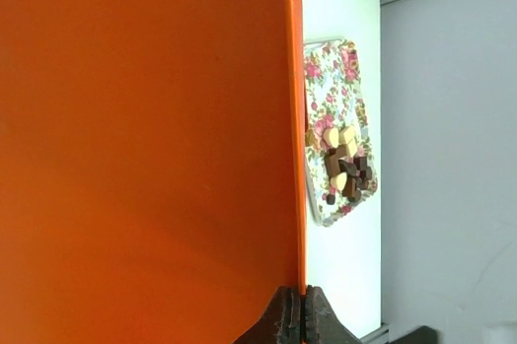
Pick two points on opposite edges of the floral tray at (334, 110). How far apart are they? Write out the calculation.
Actual span ≈ 30.2 cm
Opposite edges: (324, 42), (346, 214)
Apparent span = √((346 − 324)² + (214 − 42)²) = 173 px
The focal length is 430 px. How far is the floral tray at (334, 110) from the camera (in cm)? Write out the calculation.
Distance from the camera = focal length × actual span ÷ apparent span = 430 × 30.2 ÷ 173 = 75.1 cm
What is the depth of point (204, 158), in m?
0.162
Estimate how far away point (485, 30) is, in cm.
81.0
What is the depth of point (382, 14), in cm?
92.7
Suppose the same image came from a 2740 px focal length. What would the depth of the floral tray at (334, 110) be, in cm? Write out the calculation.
Distance from the camera = focal length × actual span ÷ apparent span = 2740 × 30.2 ÷ 173 = 478.3 cm
